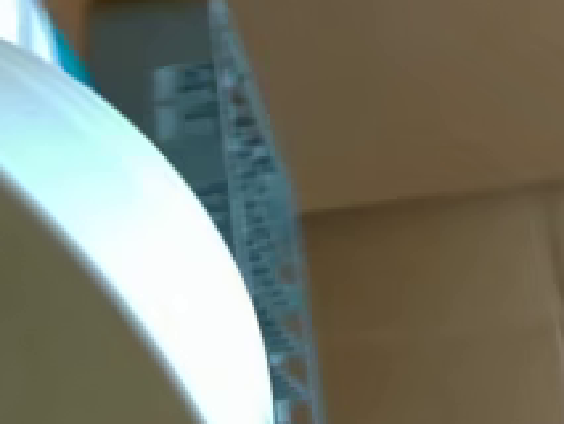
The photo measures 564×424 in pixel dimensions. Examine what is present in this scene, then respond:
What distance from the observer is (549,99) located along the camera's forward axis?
1002mm

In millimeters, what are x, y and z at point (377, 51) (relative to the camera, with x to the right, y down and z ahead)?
(94, -159, 844)

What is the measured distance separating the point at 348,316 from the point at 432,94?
439 millimetres

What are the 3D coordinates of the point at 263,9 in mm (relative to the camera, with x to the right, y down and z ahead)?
(-16, -178, 749)

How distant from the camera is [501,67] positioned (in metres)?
0.91

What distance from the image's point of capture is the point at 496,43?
86.1 cm

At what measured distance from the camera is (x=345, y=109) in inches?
37.82

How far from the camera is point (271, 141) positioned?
3.241 feet

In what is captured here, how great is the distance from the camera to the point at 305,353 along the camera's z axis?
103.0 centimetres

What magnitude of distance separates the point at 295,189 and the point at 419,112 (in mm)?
245

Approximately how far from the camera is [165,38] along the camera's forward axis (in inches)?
25.49

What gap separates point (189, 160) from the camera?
2.022 feet

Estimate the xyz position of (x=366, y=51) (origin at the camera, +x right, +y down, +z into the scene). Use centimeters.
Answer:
(8.3, -15.8, 84.1)

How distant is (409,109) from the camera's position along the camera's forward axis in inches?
38.61
